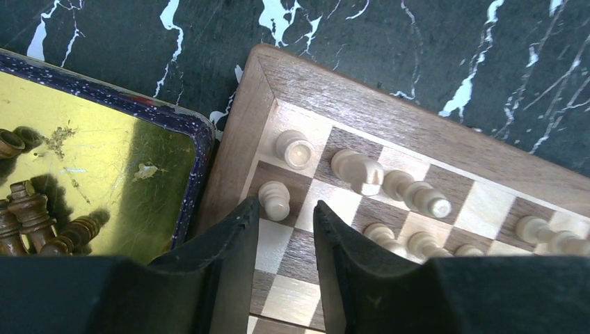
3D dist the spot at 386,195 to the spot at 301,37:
10.1cm
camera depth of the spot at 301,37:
17.0cm
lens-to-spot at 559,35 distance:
18.6cm
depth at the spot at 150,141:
16.8cm
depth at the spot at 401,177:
16.1cm
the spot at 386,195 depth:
16.9cm
